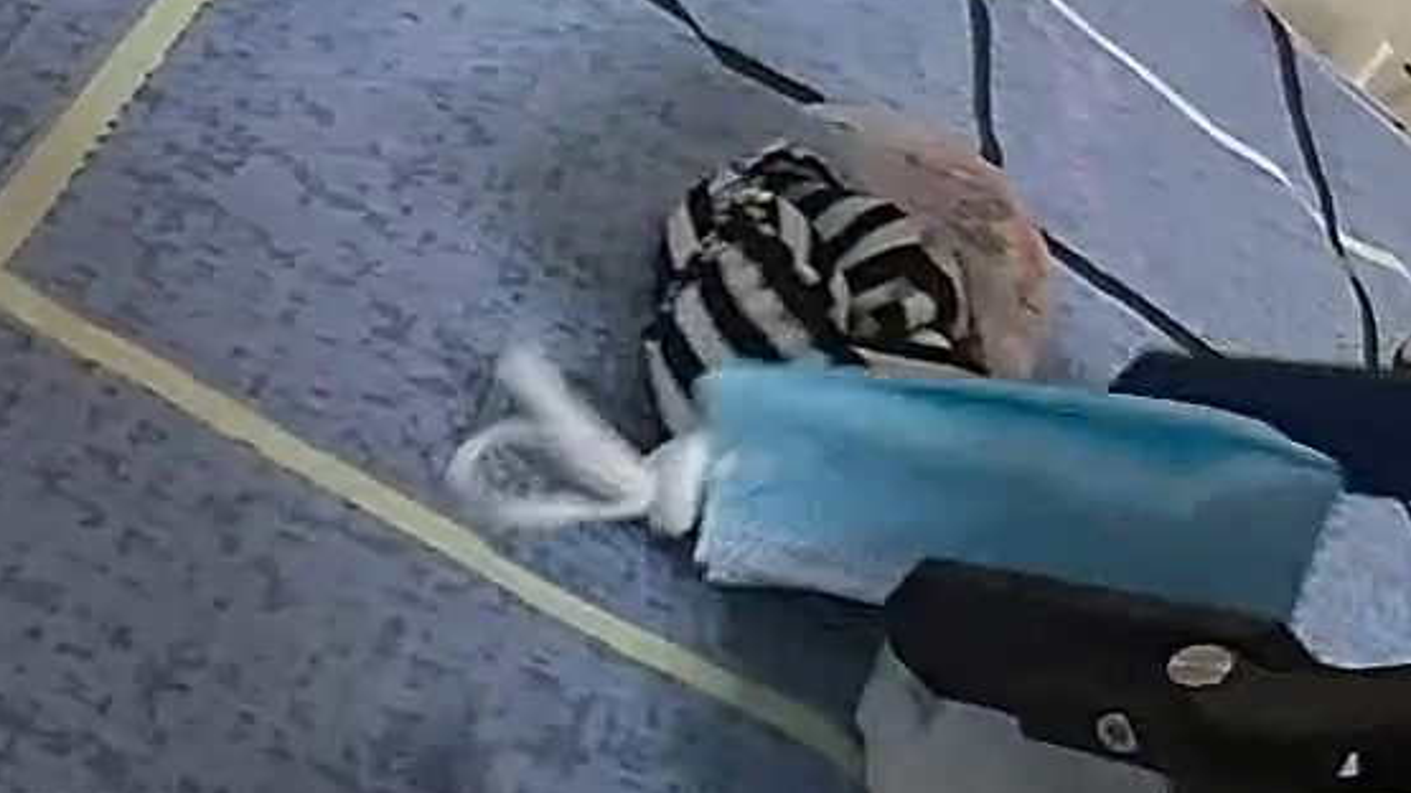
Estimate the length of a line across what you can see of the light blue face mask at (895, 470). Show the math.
Physical size ≈ 3.0 cm
Edge pixels: (889, 596), (900, 370)
Size in pixels = √((900 − 889)² + (596 − 370)²) = 226 px
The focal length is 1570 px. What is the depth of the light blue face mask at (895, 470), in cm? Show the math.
Depth = focal length × physical size ÷ size in pixels = 1570 × 3.0 ÷ 226 = 20.8 cm
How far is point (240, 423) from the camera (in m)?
0.203
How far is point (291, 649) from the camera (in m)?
0.187
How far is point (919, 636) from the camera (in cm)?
18.9
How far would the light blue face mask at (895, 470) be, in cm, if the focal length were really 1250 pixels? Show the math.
Depth = focal length × physical size ÷ size in pixels = 1250 × 3.0 ÷ 226 = 16.6 cm
